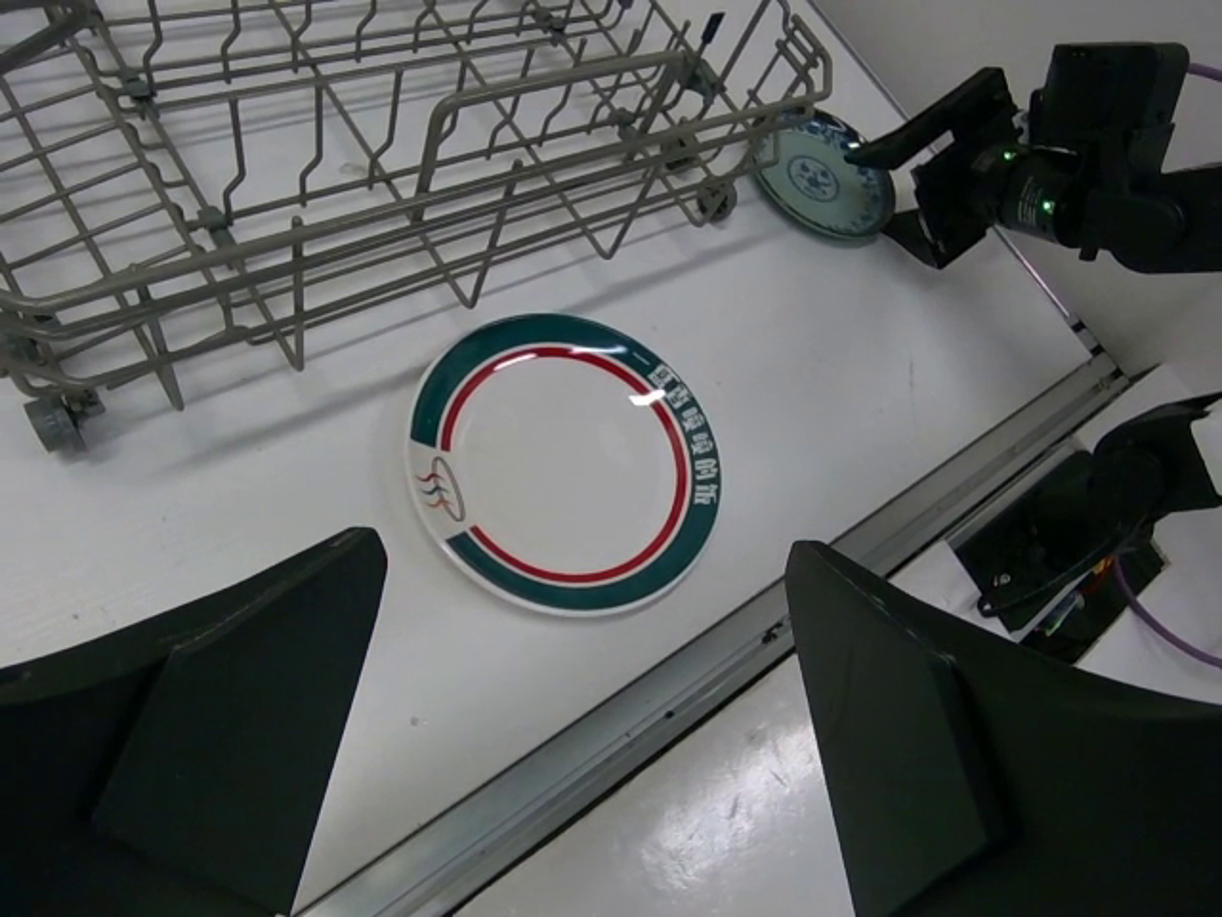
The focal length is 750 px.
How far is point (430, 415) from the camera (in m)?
0.443
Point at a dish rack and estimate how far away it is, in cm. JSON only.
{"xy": [172, 239], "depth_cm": 42.9}
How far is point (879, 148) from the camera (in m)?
0.587
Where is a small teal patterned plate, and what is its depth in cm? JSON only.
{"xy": [837, 199], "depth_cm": 67.3}
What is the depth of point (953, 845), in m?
0.077
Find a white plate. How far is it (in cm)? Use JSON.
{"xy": [566, 467], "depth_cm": 46.8}
